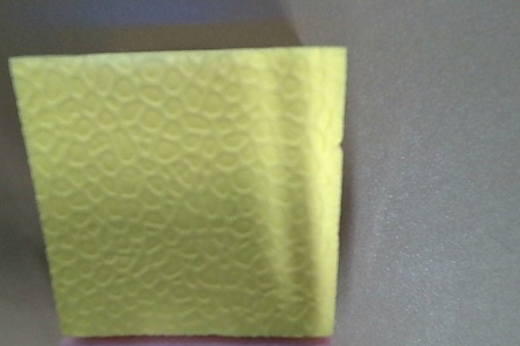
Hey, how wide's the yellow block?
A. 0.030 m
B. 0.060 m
B

